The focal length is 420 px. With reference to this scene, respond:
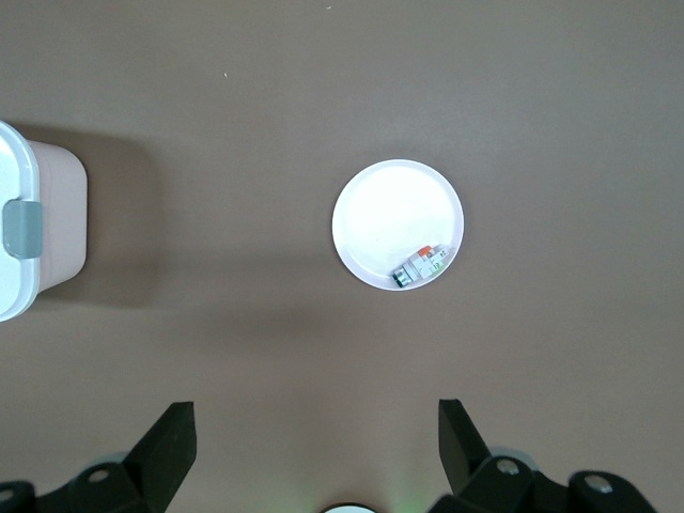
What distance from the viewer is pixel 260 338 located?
0.64 metres

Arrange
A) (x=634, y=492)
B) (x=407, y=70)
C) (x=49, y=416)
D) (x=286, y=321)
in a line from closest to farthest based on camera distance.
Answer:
1. (x=634, y=492)
2. (x=407, y=70)
3. (x=286, y=321)
4. (x=49, y=416)

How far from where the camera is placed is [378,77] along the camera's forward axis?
0.57 metres

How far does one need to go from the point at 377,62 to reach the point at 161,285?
453 millimetres

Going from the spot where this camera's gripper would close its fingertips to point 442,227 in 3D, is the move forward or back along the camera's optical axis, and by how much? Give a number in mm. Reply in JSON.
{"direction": "forward", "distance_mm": 430}

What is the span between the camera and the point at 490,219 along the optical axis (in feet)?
1.95

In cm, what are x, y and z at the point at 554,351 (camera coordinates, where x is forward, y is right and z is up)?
(62.2, 31.7, -14.1)

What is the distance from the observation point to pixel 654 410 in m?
0.63

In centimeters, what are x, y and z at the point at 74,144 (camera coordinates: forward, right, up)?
(59.8, -39.4, 16.5)

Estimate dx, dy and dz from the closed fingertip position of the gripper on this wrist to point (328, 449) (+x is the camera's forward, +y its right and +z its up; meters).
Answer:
(0.499, -0.015, -0.248)

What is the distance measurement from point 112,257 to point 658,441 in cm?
89.0

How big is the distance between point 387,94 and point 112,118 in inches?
15.50

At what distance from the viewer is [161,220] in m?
0.61

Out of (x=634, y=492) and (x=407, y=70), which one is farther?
(x=407, y=70)

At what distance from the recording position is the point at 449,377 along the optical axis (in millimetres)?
635

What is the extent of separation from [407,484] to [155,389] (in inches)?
17.13

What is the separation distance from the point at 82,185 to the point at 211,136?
19.7 cm

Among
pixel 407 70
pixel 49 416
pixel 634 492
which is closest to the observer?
pixel 634 492

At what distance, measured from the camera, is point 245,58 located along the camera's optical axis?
1.866ft

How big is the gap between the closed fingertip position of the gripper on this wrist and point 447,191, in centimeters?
47.2

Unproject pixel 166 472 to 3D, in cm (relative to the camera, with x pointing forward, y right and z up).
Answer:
(12.4, -5.4, -6.5)

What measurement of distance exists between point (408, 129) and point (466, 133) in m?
0.08

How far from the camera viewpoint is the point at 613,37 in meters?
0.55

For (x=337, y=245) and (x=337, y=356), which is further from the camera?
(x=337, y=356)

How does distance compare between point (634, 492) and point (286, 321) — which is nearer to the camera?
point (634, 492)

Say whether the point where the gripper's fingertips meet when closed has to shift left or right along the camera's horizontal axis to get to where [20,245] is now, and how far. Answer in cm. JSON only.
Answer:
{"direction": "left", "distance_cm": 34.7}

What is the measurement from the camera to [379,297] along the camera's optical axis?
618 millimetres
